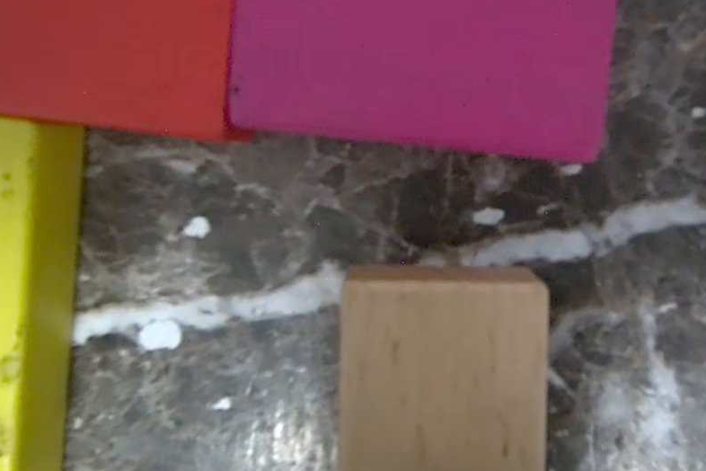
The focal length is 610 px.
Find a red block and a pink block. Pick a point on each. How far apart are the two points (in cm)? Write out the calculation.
Red block: at (62, 24), depth ≈ 9.8 cm
Pink block: at (385, 42), depth ≈ 9.5 cm
Difference across the image ≈ 5.3 cm
Depth difference = 9.8 - 9.5 = 0.3 cm
Straight-line distance = √(difference across the image² + depth difference²) = √(5.3² + 0.3²) = 5.3 cm
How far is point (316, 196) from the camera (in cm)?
11.3
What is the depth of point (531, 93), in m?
0.095
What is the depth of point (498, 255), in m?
0.111
